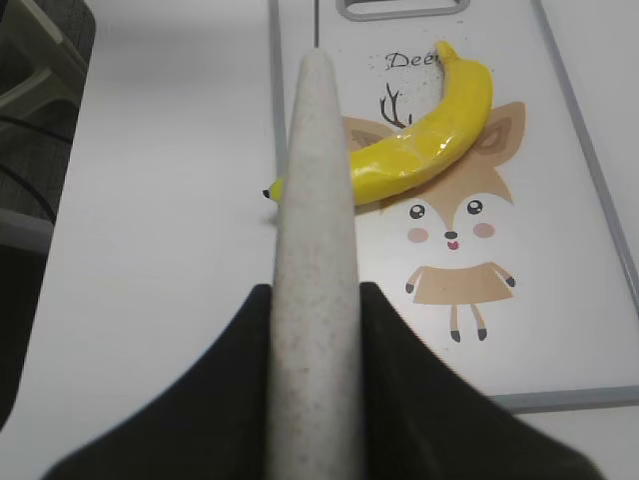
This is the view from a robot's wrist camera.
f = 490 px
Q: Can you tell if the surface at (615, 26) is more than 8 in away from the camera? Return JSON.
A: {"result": true}
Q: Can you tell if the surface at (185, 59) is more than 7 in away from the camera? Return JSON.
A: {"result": true}
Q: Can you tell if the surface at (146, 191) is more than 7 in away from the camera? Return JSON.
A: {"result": true}
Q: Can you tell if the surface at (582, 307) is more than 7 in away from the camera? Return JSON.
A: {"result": true}
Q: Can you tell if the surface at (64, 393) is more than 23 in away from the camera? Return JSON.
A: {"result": false}
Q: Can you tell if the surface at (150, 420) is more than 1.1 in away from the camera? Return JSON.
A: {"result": true}
